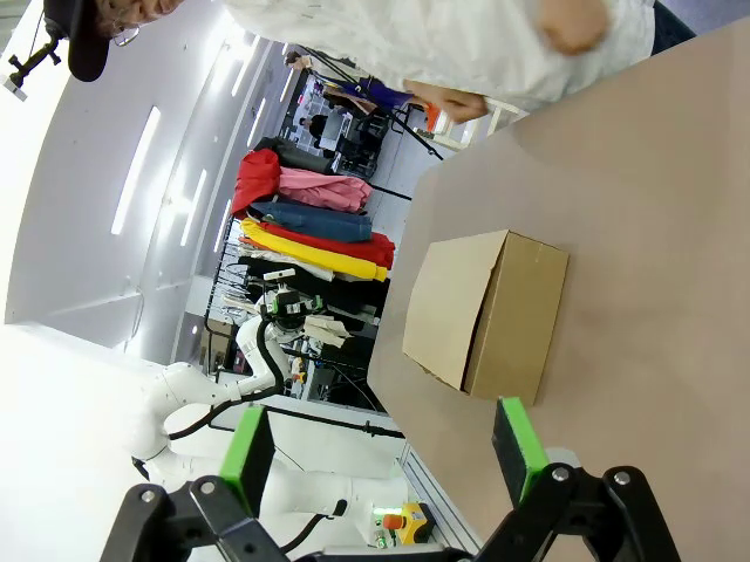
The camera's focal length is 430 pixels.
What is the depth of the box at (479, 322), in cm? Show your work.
True span ≈ 18.2 cm
Edge pixels: (463, 389), (502, 230)
Span in the image = √((502 - 463)² + (389 - 230)²) = 164 px
Depth = focal length · true span / span in the image = 430 · 18.2 / 164 = 47.7 cm
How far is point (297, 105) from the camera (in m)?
6.112
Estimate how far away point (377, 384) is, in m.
1.047
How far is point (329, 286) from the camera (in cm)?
211.9
